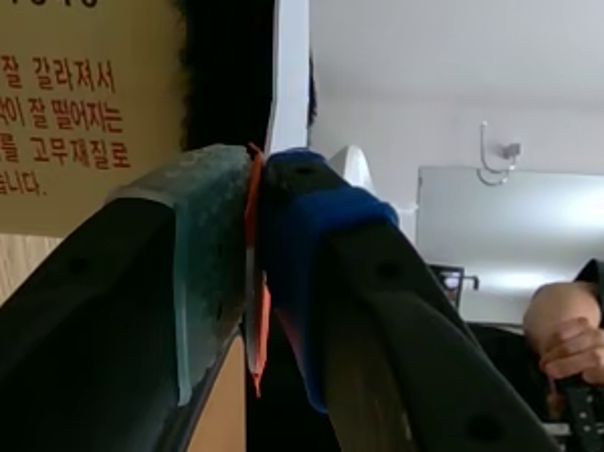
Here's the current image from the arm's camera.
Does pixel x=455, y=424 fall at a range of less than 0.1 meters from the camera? yes
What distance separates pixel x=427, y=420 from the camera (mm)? 69 millimeters
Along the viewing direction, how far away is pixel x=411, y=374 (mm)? 74 millimeters
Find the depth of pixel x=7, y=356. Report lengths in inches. 2.9 inches
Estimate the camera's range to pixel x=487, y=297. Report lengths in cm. 276.9 centimeters
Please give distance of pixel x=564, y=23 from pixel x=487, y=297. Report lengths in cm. 112.1 centimeters
